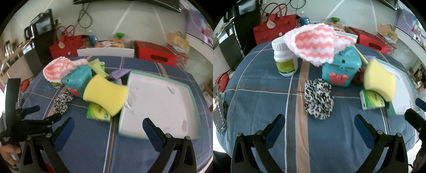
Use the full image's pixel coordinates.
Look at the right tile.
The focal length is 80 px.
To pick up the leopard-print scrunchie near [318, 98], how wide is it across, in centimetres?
Around 6.1 cm
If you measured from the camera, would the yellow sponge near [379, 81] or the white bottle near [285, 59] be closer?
The yellow sponge
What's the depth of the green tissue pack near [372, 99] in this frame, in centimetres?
Around 16.7 cm
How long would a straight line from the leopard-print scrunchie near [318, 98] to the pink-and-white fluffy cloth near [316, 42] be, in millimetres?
Around 102 mm
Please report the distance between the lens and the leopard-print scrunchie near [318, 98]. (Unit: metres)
Around 0.157 m
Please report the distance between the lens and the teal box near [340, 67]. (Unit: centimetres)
Around 15.2 cm
